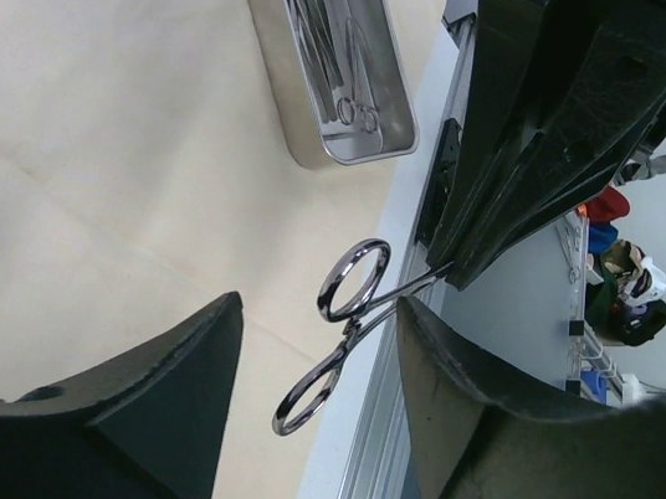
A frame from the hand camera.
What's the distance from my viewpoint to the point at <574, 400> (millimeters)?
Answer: 72 mm
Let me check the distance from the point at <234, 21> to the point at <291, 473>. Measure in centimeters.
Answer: 36.8 cm
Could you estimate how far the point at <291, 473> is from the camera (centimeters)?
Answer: 38.4 cm
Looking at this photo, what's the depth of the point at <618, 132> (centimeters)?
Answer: 14.0 cm
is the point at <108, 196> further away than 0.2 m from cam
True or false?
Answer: True
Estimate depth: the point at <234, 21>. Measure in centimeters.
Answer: 40.1 cm
